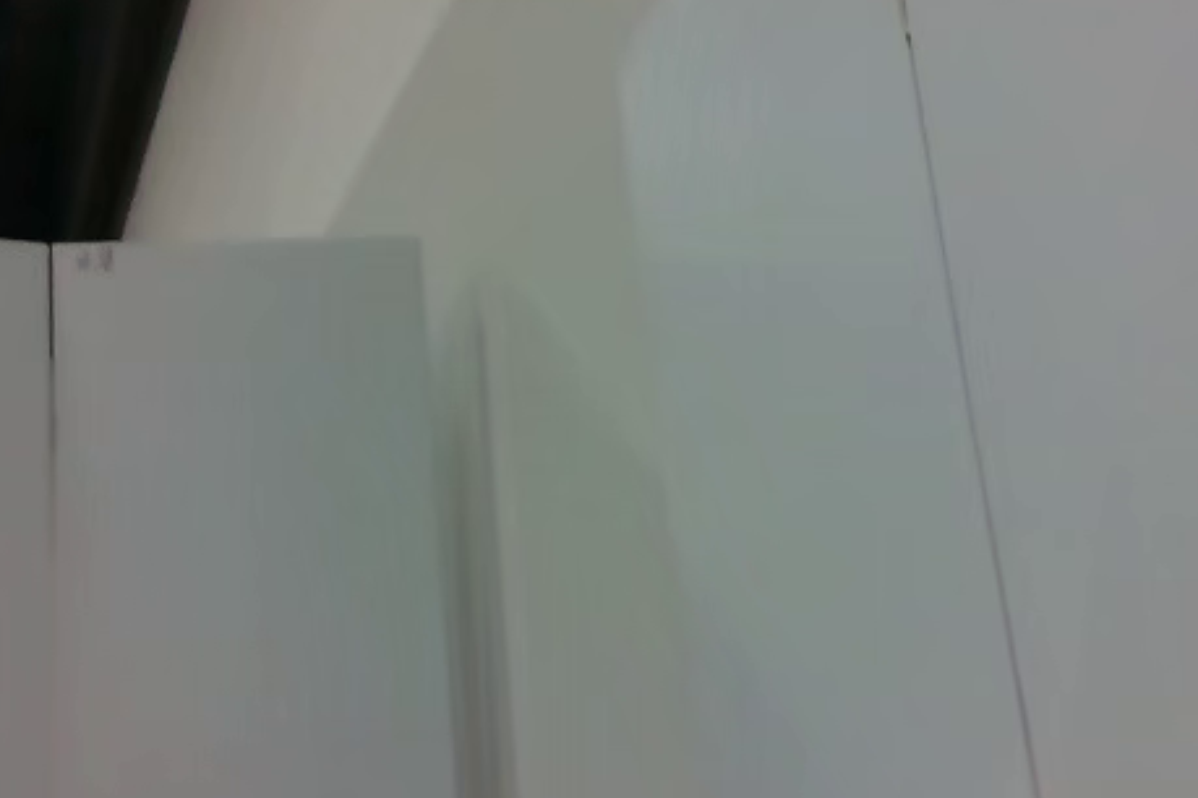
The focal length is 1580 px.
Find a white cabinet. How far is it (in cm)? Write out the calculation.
Pixel: (225, 645)
Endpoints: (64, 688), (448, 675)
Size in pixels = √((448 − 64)² + (688 − 675)²) = 384 px
True size ≈ 32.9 cm
Depth = focal length × true size / size in pixels = 1580 × 32.9 / 384 = 135.4 cm
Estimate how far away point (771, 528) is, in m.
1.01
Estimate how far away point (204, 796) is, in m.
1.38
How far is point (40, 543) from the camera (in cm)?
140.8
